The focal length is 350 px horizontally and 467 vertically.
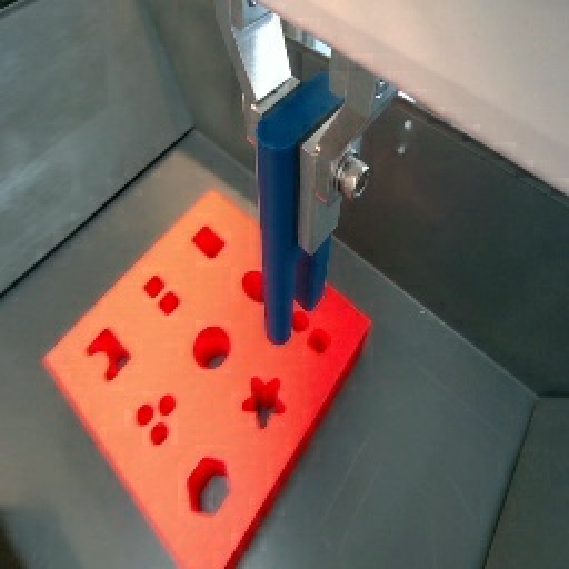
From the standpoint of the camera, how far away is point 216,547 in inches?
10.34

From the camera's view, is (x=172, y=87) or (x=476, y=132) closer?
(x=476, y=132)

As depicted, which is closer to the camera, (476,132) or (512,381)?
(476,132)

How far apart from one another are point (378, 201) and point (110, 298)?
30.7 cm

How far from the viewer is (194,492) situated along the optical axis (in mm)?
296

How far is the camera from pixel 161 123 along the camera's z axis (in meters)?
0.53

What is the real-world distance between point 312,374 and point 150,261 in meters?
0.20

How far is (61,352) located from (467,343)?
1.407ft

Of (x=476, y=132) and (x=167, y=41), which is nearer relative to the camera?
(x=476, y=132)

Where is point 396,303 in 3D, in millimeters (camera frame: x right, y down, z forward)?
(141, 17, 413)

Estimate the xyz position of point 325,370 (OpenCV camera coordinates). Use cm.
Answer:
(4.4, 6.0, 32.5)

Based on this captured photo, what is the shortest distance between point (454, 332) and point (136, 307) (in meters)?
0.35

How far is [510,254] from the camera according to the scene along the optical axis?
1.070 ft

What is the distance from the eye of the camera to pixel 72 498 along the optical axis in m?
0.32

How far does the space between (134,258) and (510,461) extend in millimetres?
452

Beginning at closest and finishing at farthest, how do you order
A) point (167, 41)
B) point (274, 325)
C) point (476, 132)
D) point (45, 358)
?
point (476, 132), point (274, 325), point (45, 358), point (167, 41)

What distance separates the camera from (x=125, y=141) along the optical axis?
1.633 feet

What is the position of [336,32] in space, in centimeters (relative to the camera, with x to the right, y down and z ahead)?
(1.3, -4.3, 7.8)

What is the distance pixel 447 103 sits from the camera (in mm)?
68

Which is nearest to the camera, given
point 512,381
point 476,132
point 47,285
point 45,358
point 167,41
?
point 476,132

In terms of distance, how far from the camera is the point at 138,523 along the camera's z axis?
1.032ft

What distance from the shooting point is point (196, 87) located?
51.4 centimetres

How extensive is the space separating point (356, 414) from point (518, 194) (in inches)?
8.44
